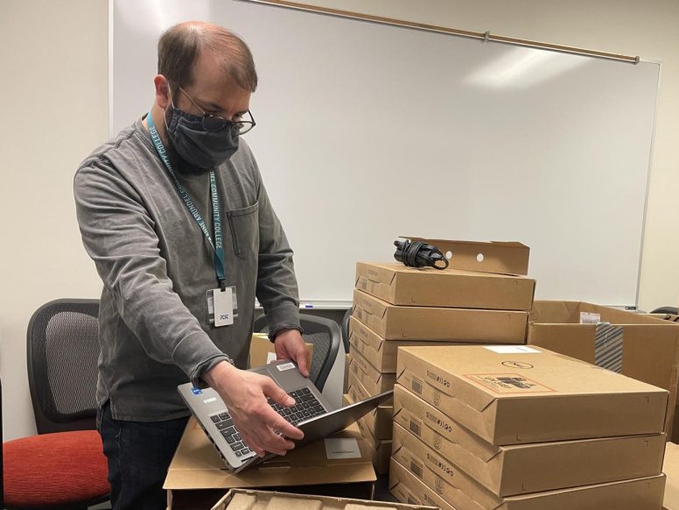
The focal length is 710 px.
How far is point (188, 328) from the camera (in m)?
1.287
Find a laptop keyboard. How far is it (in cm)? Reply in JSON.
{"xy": [288, 413], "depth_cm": 143.2}
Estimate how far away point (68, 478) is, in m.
2.118
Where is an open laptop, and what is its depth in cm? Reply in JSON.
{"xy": [297, 414], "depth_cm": 144.1}
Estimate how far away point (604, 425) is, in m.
1.223
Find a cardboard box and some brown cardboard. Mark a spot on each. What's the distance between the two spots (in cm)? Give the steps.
Cardboard box: pixel (522, 458), depth ≈ 115.3 cm
Brown cardboard: pixel (538, 506), depth ≈ 116.5 cm
Offset across the image ≈ 8.5 cm
Depth offset = 116.5 − 115.3 = 1.2 cm
Straight-line distance = √(offset across the image² + depth offset²) = √(8.5² + 1.2²) = 8.6 cm
